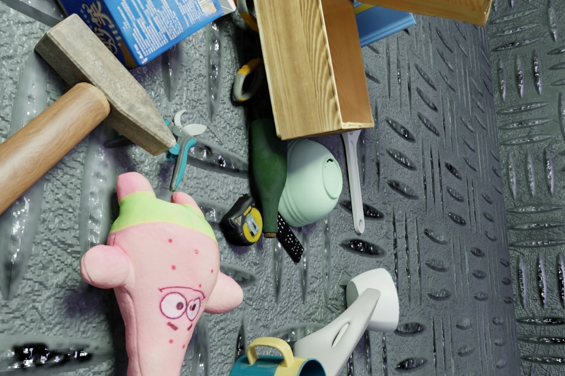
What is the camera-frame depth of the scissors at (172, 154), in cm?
59.0
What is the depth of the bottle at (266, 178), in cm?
74.9
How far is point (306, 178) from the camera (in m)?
0.80
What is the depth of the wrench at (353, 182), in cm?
105.5
